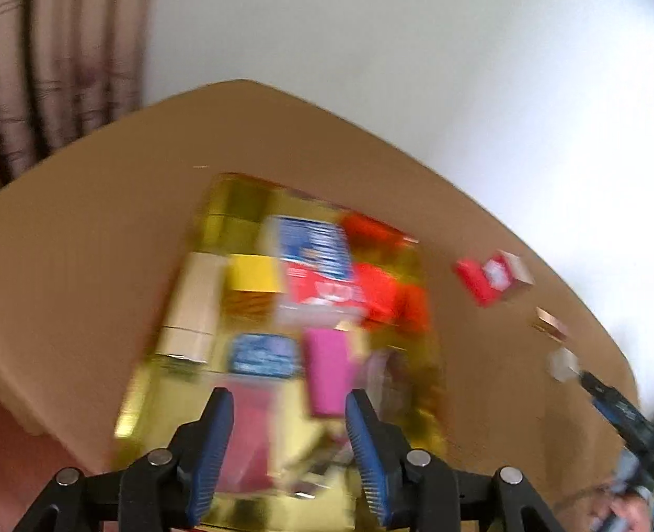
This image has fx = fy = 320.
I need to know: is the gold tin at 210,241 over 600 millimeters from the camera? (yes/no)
No.
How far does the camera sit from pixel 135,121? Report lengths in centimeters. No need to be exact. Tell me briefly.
From the lens, pixel 135,121 is about 34 centimeters away.
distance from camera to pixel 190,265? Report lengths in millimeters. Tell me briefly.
The z-distance from the camera to pixel 190,265 is 206 millimeters.
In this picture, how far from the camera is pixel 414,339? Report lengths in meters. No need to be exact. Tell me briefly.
Pixel 414,339 appears at a camera distance of 0.24 meters.
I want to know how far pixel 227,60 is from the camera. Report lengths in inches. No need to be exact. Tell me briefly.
From the lens, pixel 227,60 is about 22 inches away.
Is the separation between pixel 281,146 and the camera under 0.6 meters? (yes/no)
Yes.
